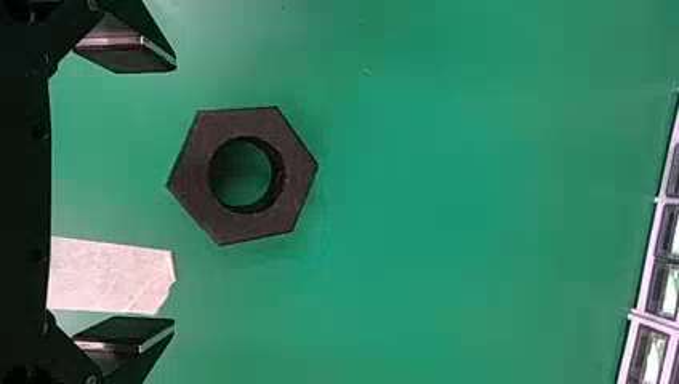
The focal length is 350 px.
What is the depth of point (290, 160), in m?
0.237
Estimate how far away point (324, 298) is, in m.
0.307
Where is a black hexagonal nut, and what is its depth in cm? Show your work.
Pixel: (234, 224)
Edge pixels: (215, 240), (272, 108)
Span in the image = √((272 - 215)² + (240 - 108)²) = 144 px
Actual span ≈ 9.4 cm
Distance from the camera = focal length × actual span / span in the image = 350 × 9.4 / 144 = 22.8 cm
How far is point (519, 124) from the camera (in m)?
0.384
